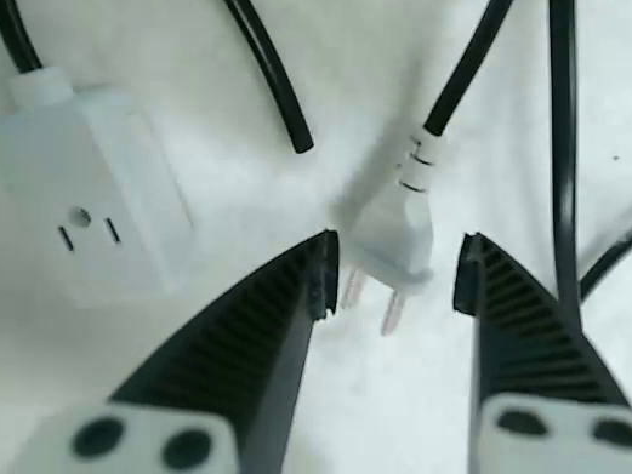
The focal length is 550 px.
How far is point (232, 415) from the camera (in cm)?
8.0
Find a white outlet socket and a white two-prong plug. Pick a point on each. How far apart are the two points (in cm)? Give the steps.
White outlet socket: pixel (91, 196), depth ≈ 12.0 cm
White two-prong plug: pixel (394, 246), depth ≈ 13.7 cm
Offset in the image plane ≈ 6.8 cm
Depth offset = 13.7 − 12.0 = 1.7 cm
Straight-line distance = √(offset in the image plane² + depth offset²) = √(6.8² + 1.7²) = 7.0 cm
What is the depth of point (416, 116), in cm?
12.9
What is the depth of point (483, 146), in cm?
13.2
